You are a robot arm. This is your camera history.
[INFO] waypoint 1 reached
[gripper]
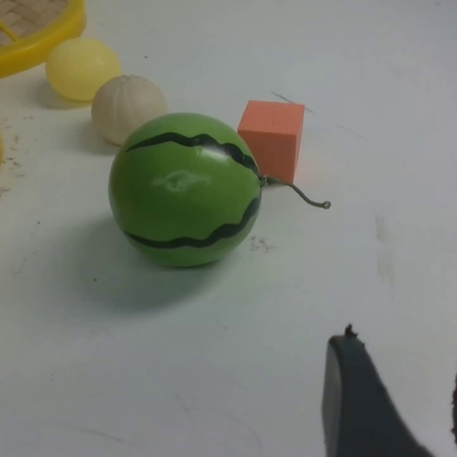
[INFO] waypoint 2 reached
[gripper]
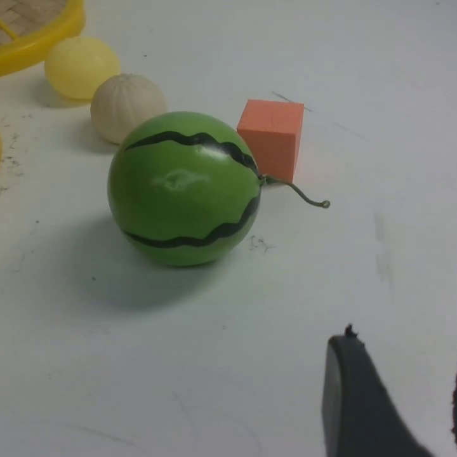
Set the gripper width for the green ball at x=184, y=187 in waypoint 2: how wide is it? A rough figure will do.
Around 7cm.
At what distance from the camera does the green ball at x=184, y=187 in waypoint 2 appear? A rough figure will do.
Around 25cm.
